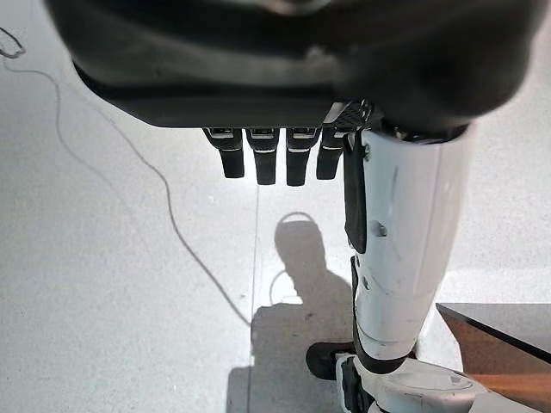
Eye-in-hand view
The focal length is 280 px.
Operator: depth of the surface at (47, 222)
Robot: Around 66 cm.
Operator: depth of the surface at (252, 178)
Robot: Around 62 cm.
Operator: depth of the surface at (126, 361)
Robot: Around 54 cm.
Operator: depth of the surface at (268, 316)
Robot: Around 54 cm.
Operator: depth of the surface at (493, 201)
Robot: Around 54 cm.
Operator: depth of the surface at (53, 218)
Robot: Around 66 cm.
